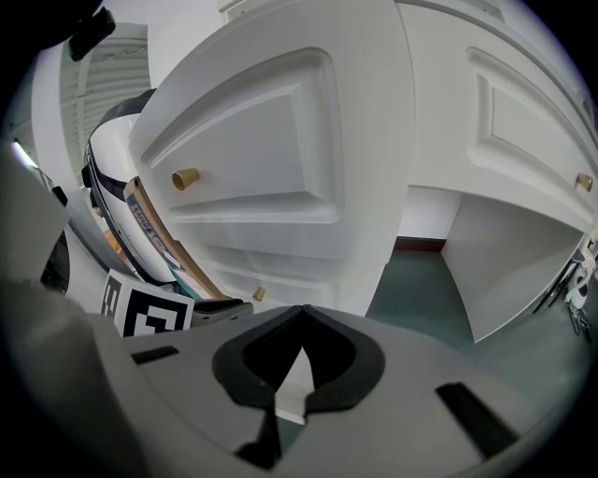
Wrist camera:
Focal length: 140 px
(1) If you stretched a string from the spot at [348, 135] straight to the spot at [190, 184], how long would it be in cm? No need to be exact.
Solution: About 15 centimeters
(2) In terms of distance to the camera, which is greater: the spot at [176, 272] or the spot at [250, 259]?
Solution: The spot at [176, 272]
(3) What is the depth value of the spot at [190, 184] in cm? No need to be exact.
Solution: About 11 centimeters
